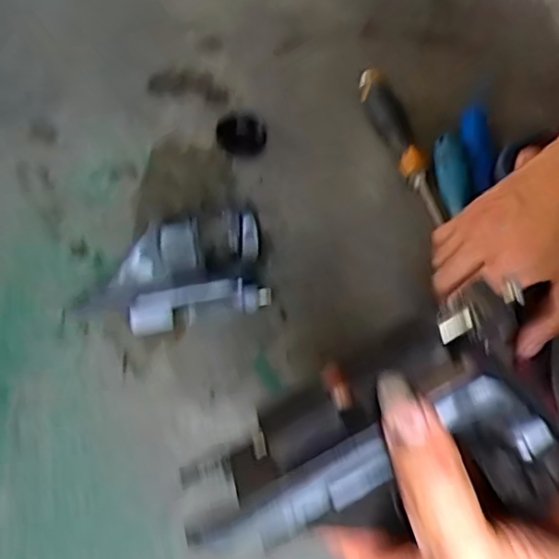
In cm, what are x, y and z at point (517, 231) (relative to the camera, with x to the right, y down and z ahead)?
(13.9, -2.8, 33.1)

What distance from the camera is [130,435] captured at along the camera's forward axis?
38.6 cm

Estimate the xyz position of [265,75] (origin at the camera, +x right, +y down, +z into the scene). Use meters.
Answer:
(-0.014, -0.195, 0.540)

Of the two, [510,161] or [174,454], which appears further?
[510,161]

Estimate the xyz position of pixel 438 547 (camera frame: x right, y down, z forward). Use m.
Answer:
(0.054, 0.091, 0.194)

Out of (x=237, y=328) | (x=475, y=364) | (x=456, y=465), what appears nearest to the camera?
(x=456, y=465)

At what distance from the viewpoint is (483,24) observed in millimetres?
598

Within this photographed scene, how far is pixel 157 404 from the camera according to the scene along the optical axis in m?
0.397

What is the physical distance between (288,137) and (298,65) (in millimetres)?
84

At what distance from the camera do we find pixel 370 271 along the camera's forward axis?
18.02 inches

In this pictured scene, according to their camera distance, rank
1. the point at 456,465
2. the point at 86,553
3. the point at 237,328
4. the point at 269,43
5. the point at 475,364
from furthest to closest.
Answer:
the point at 269,43, the point at 237,328, the point at 86,553, the point at 475,364, the point at 456,465

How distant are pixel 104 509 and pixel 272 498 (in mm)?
199

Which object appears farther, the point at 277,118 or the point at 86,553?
the point at 277,118

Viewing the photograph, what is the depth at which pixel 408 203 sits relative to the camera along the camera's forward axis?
1.631ft

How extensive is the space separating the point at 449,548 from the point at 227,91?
45.6 centimetres

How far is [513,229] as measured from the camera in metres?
0.331

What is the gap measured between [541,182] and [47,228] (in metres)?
0.369

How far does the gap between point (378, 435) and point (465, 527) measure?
0.043 meters

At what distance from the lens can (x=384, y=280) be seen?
0.455m

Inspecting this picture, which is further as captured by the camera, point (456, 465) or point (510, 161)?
point (510, 161)

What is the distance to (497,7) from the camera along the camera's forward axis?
24.04 inches

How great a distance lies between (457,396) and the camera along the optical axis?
21.7 centimetres
